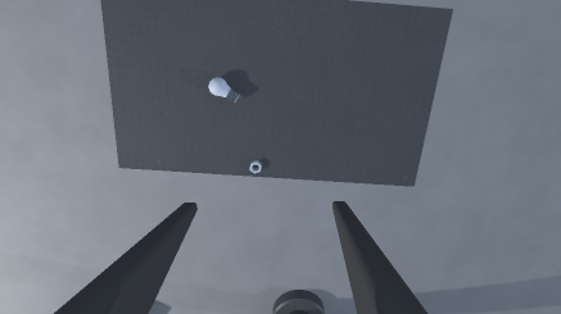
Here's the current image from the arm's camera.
[INFO] the bulb @ [222, 89] sideways distance from gripper (inches; use signs: + is right): -2.9
[INFO] the nut @ [258, 164] lateral position vs fingertips (inches; use signs: + is right): -1.3
[INFO] gap fingertips pixel [303, 226] (inches): 13.8
[INFO] fingertip plane to the bulb @ [222, 89] (inches): 10.3
